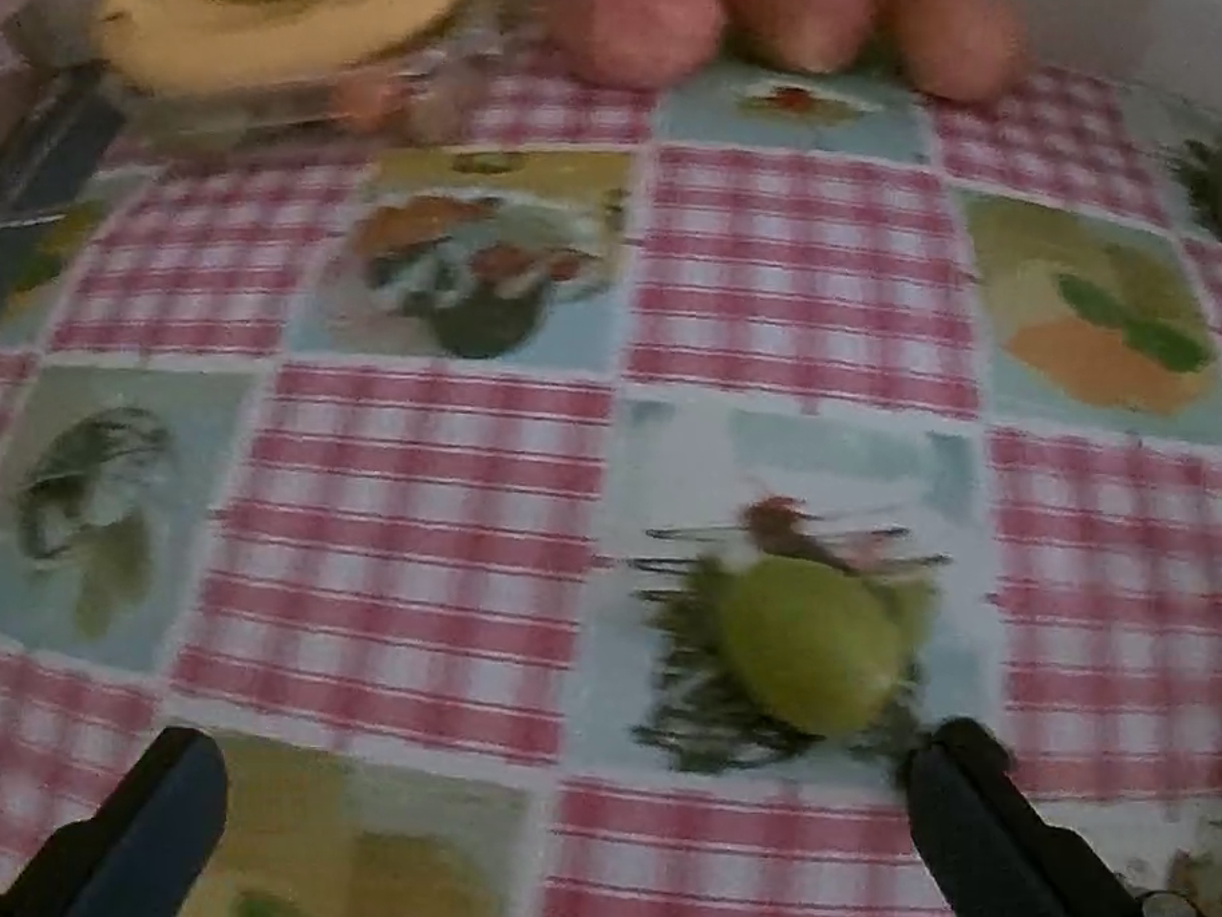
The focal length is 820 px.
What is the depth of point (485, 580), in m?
0.24
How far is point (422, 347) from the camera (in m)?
0.28
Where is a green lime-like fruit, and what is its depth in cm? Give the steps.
Position in the image: (817, 652)
Edges: (754, 698), (867, 585)
Span in pixels = √((867 − 754)² + (698 − 585)²) = 160 px
Physical span ≈ 3.9 cm
Depth = focal length × physical span ÷ span in pixels = 820 × 3.9 ÷ 160 = 20.0 cm
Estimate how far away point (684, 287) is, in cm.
27.8
